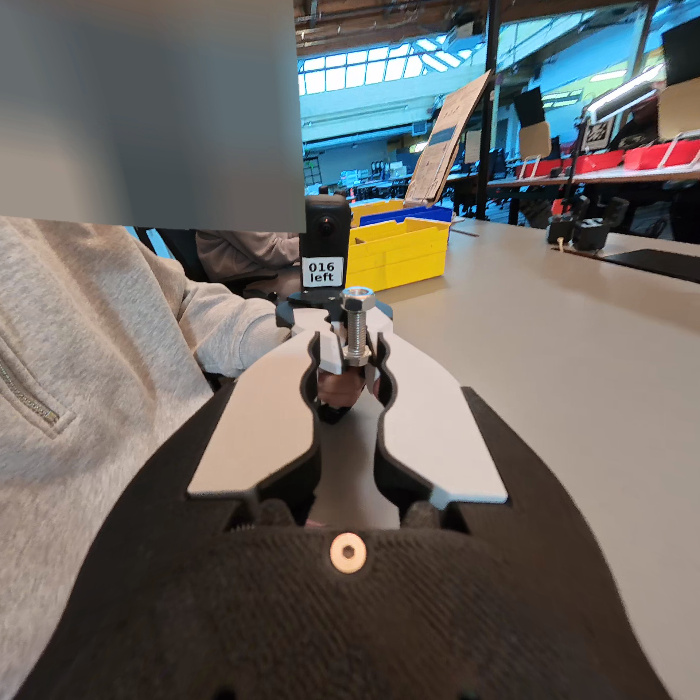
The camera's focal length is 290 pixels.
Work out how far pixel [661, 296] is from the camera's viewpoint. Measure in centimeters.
Close to 41.5 centimeters.

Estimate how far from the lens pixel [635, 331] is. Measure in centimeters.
Depth: 35.1 centimeters.

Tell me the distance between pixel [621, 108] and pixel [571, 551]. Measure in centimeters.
Best guess: 268.9 centimeters.

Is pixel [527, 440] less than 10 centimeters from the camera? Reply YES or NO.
NO

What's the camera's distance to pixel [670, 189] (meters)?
Somewhere near 1.586 meters.

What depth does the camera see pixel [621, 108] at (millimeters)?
It's about 1716 millimeters away.

